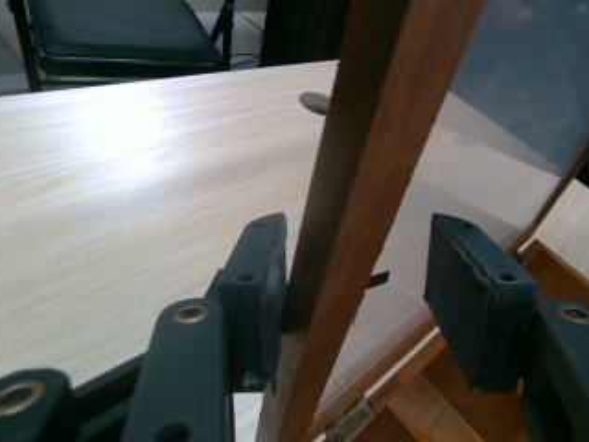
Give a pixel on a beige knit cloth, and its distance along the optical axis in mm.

I'd need a view that shows the beige knit cloth, and this one doesn't.

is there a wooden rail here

yes

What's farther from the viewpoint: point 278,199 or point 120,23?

My answer is point 120,23.

